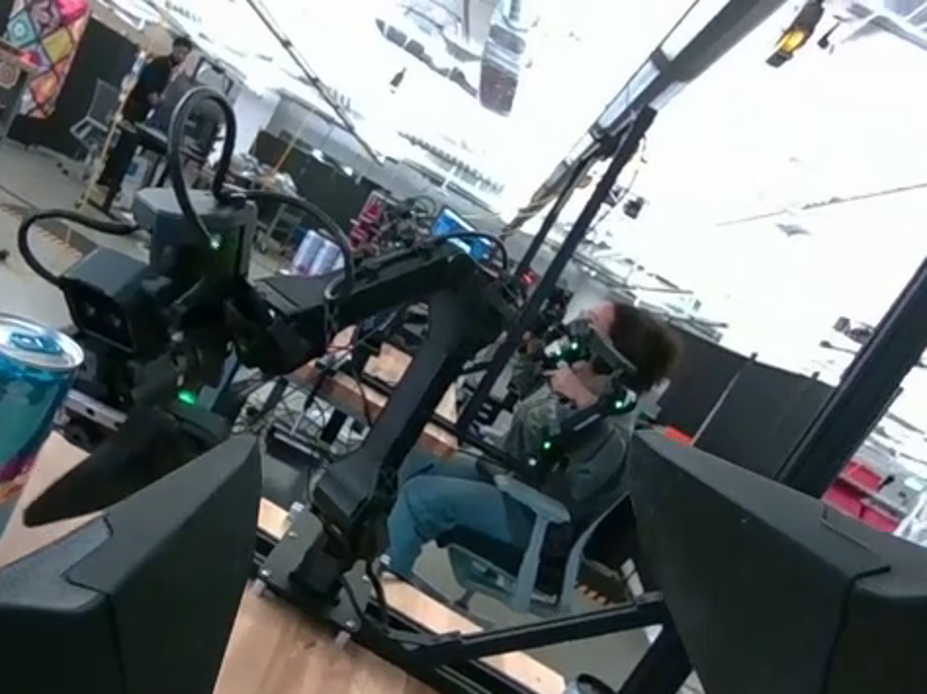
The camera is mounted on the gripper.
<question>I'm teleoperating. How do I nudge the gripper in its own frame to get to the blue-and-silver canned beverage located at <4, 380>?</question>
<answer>Left by 173 millimetres / down by 45 millimetres / forward by 151 millimetres.</answer>
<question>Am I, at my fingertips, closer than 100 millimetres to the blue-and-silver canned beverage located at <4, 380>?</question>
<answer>No.</answer>
